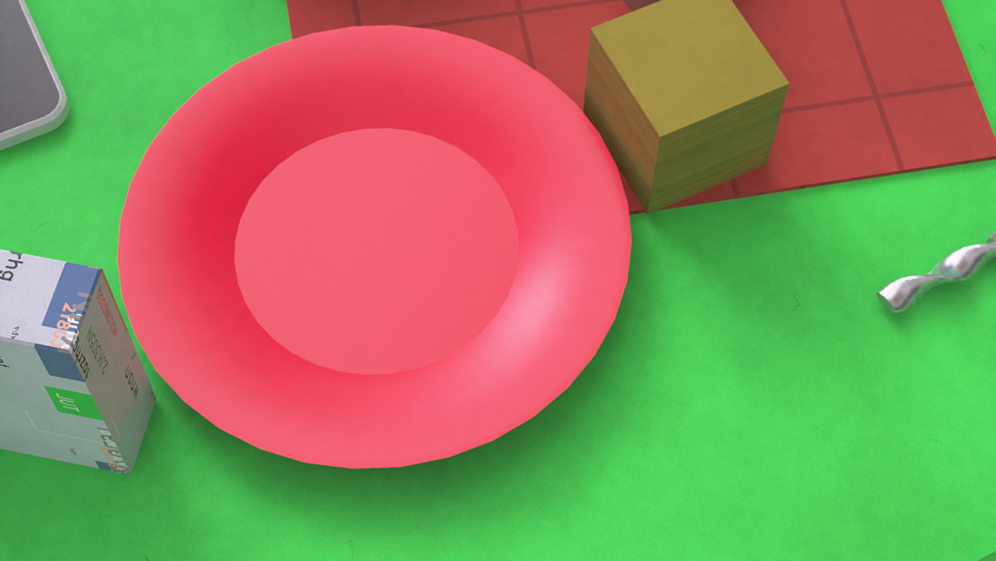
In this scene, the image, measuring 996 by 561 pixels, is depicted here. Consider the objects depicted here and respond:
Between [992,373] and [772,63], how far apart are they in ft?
0.41

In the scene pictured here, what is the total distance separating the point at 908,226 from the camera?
0.57 metres

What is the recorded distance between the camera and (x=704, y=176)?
0.56 metres

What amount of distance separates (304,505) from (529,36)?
0.19 m

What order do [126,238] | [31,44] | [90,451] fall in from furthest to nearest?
[31,44] > [126,238] > [90,451]

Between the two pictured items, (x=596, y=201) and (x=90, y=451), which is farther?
(x=596, y=201)

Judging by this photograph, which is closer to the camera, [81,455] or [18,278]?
[18,278]

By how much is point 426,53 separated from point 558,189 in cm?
7.1

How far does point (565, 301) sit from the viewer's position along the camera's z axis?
0.54 meters

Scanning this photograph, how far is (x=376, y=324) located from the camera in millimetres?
539

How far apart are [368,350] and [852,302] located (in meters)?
0.16

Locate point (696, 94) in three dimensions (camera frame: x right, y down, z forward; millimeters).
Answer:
(64, -60, 531)

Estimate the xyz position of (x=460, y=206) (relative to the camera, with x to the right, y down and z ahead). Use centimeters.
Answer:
(-1.3, -2.5, 56.1)

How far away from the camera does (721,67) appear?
1.757 ft

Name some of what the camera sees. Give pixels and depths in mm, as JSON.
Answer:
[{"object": "block", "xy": [682, 97], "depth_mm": 530}]

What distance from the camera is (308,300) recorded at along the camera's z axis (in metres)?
0.54

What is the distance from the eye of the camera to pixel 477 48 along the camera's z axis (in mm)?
580

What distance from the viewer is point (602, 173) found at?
0.56 meters
